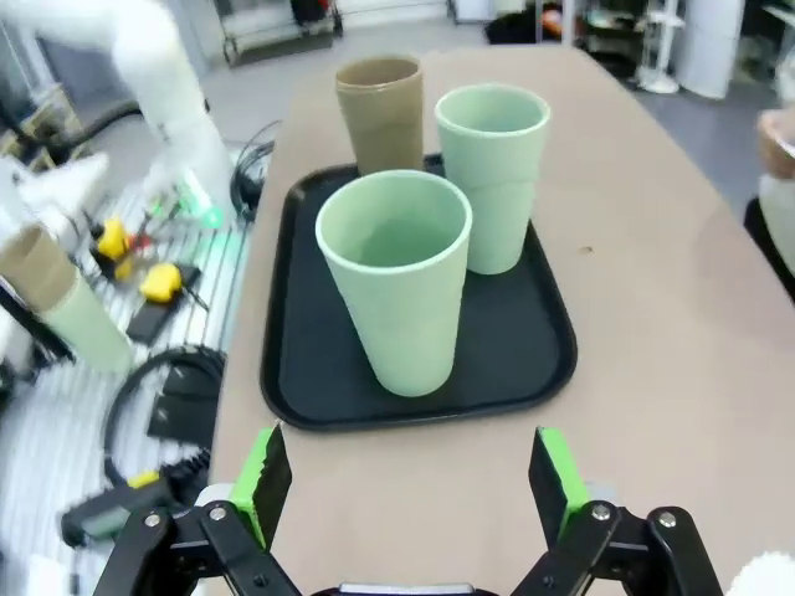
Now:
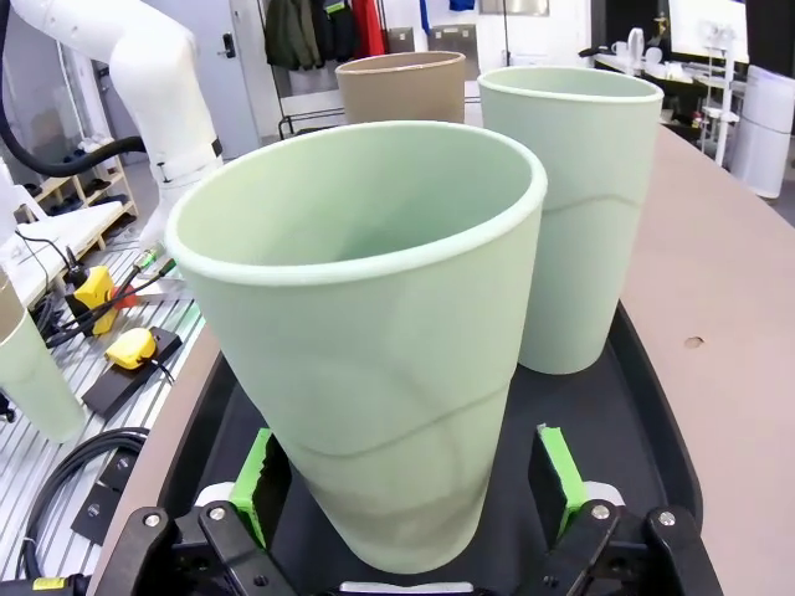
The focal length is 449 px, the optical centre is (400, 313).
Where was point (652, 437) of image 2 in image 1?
[550, 311]
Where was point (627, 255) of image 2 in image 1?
[529, 204]
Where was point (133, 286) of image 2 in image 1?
[147, 232]
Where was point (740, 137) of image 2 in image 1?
[685, 40]
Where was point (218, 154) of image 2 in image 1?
[208, 111]
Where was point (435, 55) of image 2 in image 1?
[401, 56]
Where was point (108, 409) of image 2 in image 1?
[151, 336]
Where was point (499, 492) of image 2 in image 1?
[461, 344]
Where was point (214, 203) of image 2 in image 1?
[329, 221]
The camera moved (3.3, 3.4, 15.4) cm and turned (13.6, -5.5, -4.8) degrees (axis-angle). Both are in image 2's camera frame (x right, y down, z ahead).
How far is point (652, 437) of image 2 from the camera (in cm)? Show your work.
In image 1: (550, 311)
Lens distortion: too large to triangulate
Estimated depth ≈ 20.0 cm
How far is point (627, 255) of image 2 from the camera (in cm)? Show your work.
In image 1: (529, 204)
Lens distortion: too large to triangulate
Estimated depth ≈ 20.2 cm
